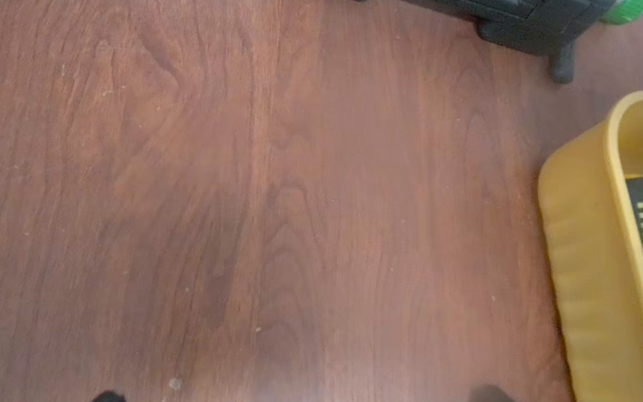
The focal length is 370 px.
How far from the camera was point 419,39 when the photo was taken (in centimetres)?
28.0

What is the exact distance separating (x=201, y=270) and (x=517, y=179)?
221mm

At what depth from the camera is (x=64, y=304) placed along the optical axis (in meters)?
0.173

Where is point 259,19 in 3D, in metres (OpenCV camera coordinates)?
(-0.042, -0.115, 0.246)

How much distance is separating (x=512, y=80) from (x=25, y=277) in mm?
338

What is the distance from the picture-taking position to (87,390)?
6.60 inches

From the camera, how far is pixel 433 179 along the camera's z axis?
0.252 meters

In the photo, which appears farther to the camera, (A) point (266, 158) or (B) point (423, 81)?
(B) point (423, 81)

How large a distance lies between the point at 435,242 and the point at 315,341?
9.5 cm

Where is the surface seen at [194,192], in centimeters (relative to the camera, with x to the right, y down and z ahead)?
(-7.1, -0.4, 20.4)

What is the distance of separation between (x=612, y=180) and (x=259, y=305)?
19.8 centimetres

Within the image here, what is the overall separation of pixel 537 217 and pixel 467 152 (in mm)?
64

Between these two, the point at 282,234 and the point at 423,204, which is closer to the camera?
the point at 282,234

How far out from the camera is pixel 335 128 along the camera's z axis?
0.789 feet

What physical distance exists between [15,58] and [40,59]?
0.012 meters

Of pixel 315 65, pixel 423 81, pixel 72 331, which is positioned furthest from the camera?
pixel 423 81

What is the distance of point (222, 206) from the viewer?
0.678 ft

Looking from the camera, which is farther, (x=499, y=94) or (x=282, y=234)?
(x=499, y=94)

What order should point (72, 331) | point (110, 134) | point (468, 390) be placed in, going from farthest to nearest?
point (468, 390)
point (110, 134)
point (72, 331)

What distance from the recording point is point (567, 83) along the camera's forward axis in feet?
0.998

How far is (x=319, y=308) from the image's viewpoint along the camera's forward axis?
0.685 feet

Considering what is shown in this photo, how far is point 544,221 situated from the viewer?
26.0cm

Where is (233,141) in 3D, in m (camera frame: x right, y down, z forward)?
(-0.053, -0.033, 0.218)
